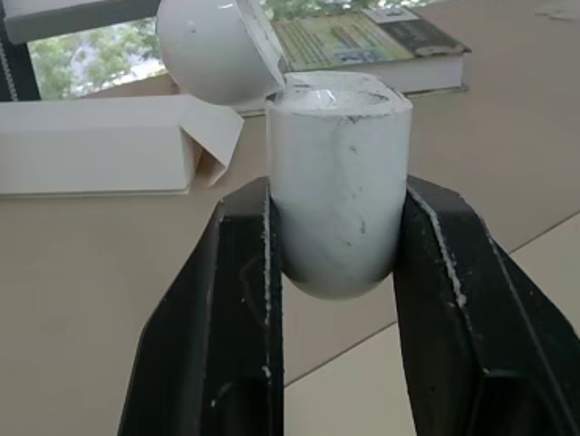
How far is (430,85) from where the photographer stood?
553 millimetres

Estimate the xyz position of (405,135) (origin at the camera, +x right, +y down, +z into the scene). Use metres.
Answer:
(0.016, -0.011, 0.083)

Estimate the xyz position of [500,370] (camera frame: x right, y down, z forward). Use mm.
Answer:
(21, 15, 62)

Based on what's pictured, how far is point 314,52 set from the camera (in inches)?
22.11

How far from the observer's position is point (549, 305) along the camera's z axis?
0.226 ft

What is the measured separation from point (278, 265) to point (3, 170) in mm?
422

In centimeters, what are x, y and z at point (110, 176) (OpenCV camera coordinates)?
(-12.7, -3.0, 43.6)

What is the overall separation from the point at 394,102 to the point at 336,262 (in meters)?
0.02

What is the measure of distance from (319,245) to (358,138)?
0.02 metres

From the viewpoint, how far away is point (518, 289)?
0.07m

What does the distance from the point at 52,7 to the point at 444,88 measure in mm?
456

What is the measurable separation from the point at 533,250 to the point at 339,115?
0.994 ft

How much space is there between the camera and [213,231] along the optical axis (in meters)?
0.08

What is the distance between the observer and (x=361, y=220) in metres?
0.08

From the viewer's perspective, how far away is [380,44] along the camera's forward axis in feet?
1.86

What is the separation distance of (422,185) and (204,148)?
0.35 m

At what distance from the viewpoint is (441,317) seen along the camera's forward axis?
7.0 cm

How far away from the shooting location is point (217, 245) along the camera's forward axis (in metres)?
0.08
